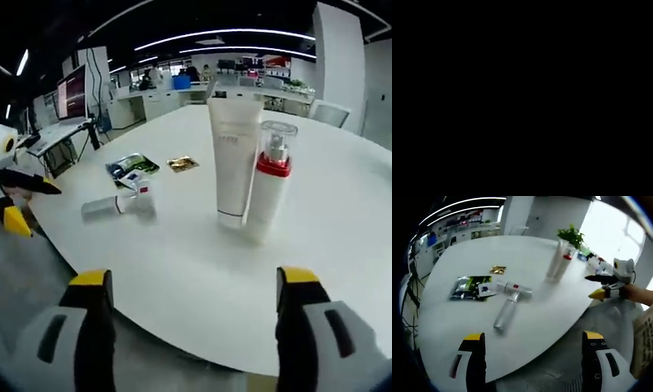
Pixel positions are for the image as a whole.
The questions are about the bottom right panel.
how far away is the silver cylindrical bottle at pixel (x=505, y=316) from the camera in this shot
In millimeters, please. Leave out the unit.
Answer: 190
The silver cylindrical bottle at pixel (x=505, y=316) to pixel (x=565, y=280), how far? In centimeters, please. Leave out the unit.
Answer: 34.5
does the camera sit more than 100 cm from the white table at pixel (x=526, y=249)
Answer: no
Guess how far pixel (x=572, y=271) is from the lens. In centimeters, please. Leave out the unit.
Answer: 53.2
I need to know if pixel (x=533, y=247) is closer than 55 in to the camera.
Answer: yes
